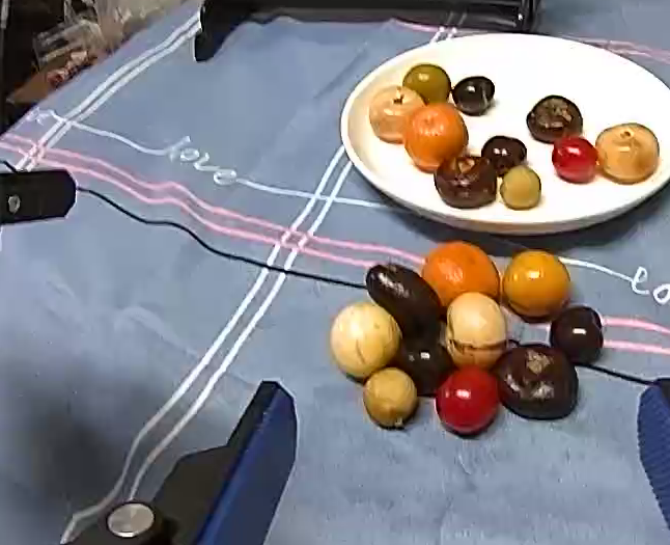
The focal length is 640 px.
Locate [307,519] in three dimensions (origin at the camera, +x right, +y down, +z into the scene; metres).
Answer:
(-0.017, 0.117, 0.289)

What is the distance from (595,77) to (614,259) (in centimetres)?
19.8

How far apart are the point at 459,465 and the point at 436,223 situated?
175 mm

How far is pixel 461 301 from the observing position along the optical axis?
324 mm

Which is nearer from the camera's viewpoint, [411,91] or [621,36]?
[411,91]

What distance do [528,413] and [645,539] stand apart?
0.285 ft

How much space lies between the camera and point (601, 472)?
0.275m

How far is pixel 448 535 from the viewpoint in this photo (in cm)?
27.0

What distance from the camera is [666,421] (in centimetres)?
9.9

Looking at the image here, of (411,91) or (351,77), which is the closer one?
(411,91)

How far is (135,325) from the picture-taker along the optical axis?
39.7cm

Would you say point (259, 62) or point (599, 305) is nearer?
point (599, 305)

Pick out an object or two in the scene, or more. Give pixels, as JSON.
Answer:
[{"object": "white oval plate", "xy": [583, 201]}]

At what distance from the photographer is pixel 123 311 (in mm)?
406

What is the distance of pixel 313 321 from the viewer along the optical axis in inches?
14.98

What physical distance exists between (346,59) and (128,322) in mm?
337

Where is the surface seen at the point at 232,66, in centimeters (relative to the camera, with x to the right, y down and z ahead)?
(-10.9, -20.3, 61.7)

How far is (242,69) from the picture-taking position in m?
0.611
